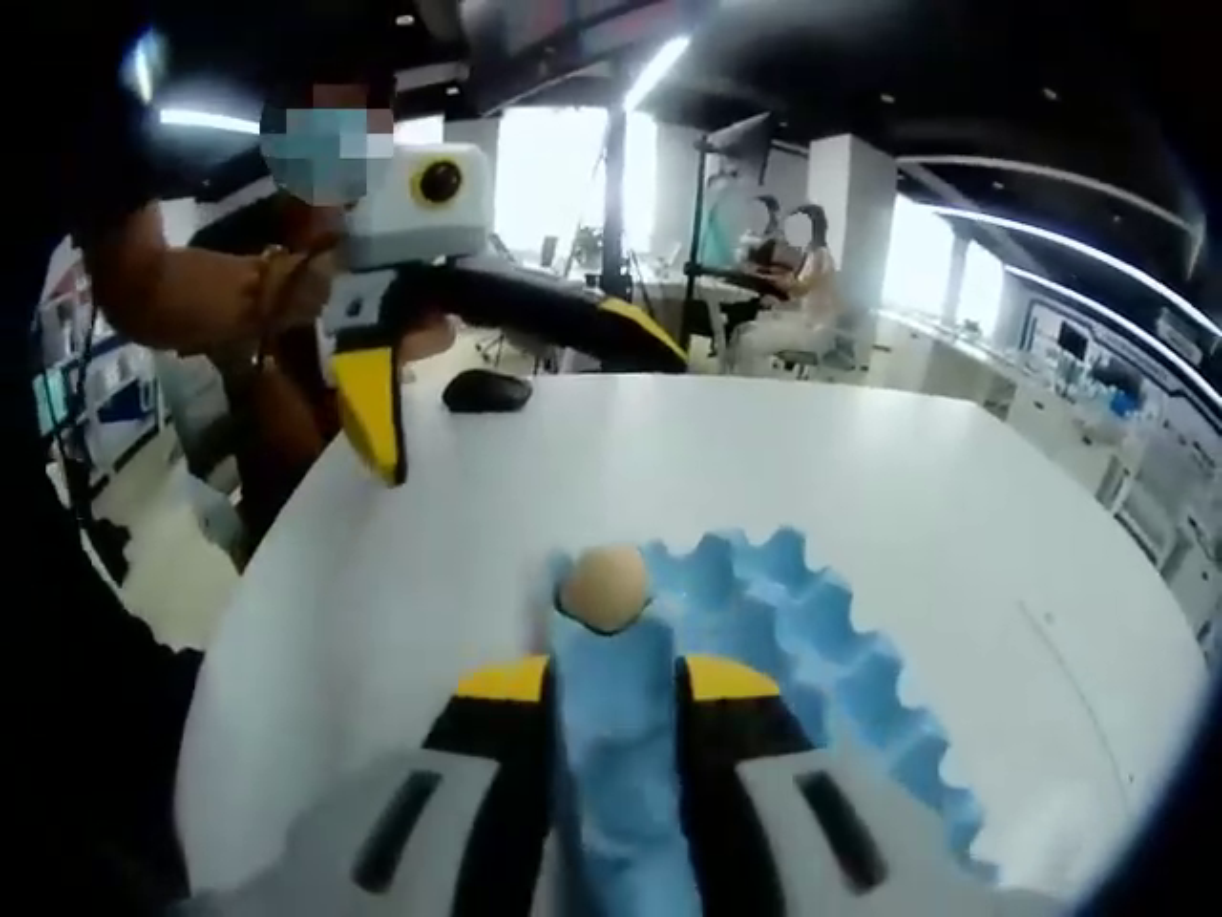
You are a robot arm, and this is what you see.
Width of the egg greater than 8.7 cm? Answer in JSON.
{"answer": false}

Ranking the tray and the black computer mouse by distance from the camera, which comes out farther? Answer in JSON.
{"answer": "black computer mouse"}

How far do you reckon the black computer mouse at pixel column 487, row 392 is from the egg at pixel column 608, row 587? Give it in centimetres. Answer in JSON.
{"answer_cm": 29.9}

